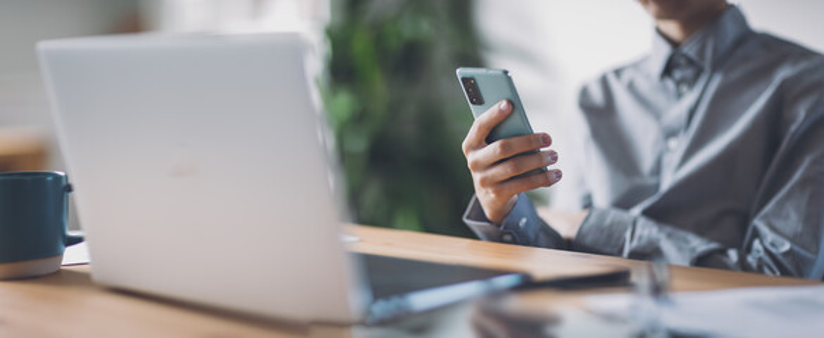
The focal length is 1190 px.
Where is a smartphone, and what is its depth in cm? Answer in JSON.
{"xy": [492, 95], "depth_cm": 116.2}
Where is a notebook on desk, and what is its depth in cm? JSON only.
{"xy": [224, 182], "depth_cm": 91.8}
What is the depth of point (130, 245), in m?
0.997
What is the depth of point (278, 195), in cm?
89.5
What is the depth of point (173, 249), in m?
0.963
